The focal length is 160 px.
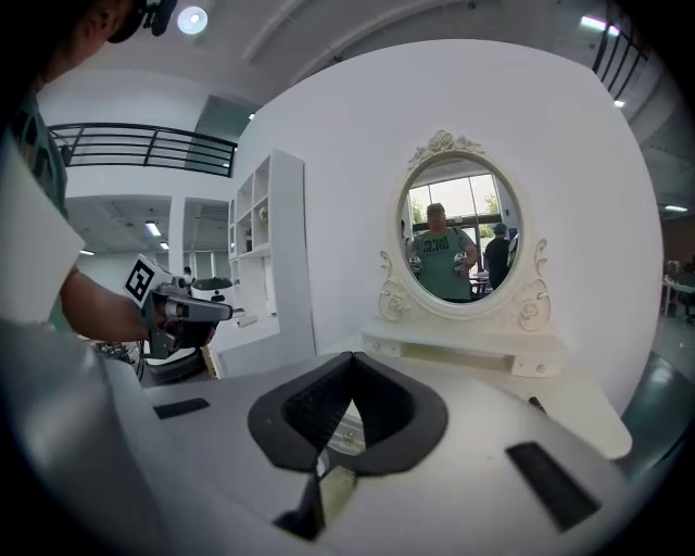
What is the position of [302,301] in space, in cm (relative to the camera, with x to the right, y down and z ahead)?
(-31.5, 17.6, 105.3)

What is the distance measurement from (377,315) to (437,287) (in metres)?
0.303

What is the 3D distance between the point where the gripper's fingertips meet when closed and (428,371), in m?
0.522

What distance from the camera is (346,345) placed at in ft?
2.391

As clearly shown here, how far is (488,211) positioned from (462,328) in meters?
0.437

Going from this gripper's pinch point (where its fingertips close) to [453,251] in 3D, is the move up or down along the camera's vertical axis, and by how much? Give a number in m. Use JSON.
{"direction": "up", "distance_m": 0.141}

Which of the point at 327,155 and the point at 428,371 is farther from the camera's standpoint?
the point at 327,155

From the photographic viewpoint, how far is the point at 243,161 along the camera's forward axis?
78.64 inches

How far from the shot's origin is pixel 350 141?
771 mm

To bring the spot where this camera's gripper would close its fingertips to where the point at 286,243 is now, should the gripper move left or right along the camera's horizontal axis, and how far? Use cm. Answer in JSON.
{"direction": "left", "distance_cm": 38.8}

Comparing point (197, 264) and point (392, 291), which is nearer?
point (392, 291)

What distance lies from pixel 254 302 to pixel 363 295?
1.160m

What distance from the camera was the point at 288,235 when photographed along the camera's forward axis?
3.217 feet

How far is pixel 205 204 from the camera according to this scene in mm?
2298

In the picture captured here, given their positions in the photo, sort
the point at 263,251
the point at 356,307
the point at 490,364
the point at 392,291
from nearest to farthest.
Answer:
the point at 490,364
the point at 392,291
the point at 356,307
the point at 263,251

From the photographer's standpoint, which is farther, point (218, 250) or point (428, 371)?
point (218, 250)

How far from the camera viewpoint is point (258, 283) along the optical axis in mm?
1474

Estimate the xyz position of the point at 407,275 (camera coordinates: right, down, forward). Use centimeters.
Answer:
(23.4, 0.2, 64.5)

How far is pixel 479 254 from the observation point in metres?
0.498

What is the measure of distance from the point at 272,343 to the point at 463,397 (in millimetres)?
937

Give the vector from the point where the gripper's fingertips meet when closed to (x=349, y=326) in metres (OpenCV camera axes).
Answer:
(0.002, 0.236, 0.788)

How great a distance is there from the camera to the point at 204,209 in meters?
2.453

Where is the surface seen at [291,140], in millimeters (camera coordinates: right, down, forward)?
(-504, -1158, 1141)

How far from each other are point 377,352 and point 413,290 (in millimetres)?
287

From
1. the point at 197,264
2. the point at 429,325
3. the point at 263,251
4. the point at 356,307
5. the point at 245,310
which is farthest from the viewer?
the point at 197,264

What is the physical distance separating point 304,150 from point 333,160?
1.280 feet

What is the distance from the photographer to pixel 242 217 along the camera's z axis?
118.8 centimetres
